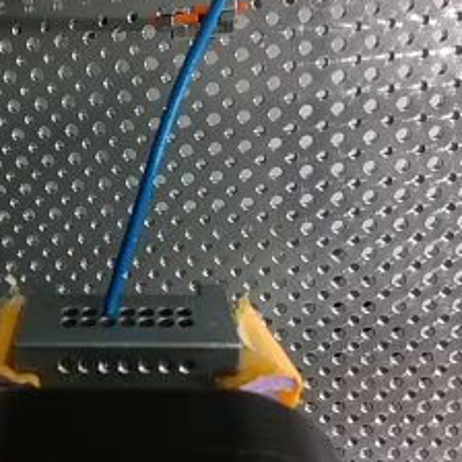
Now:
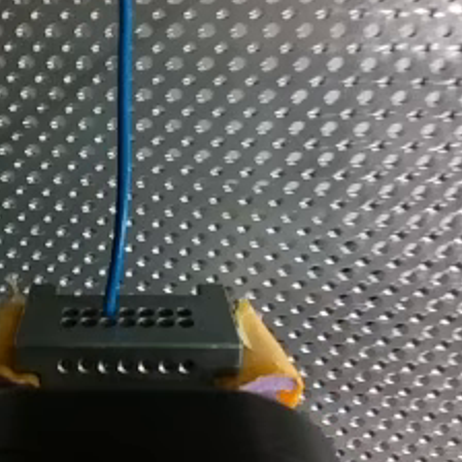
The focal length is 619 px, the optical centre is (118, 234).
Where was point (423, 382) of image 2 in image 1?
[425, 408]
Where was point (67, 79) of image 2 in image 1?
[56, 146]
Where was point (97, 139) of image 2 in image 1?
[90, 199]
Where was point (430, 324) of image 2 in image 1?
[424, 351]
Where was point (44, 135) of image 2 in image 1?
[39, 199]
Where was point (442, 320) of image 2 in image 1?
[437, 346]
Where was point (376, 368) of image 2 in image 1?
[378, 398]
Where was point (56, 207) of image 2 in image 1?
[56, 266]
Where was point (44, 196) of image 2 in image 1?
[44, 257]
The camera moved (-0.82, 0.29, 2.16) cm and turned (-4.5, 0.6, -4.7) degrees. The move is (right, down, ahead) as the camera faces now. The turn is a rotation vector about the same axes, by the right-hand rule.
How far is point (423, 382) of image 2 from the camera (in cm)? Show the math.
Match in image 1: (425, 408)
Lens distortion: small
With the camera's turn undone = (425, 408) rotated by (4.5, -0.6, 4.7) degrees = (398, 379)
Parallax in x = 398 - 423 = -25 px
Pixels from centre = 398 - 118 = 280 px
Depth = (focal length × move right - pixels from centre × move ahead) / parallax = (619 × (-0.82) - 280 × 2.16) / (-25) = (-507.58 - 604.8) / (-25) = -1112.38 / (-25) = 44.5 cm
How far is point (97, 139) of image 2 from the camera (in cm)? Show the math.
Match in image 1: (90, 199)
Lens distortion: small
With the camera's turn undone = (90, 199) rotated by (4.5, -0.6, 4.7) degrees = (88, 147)
Parallax in x = 88 - 97 = -9 px, too small to triangulate
Depth ≈ 43.0 cm
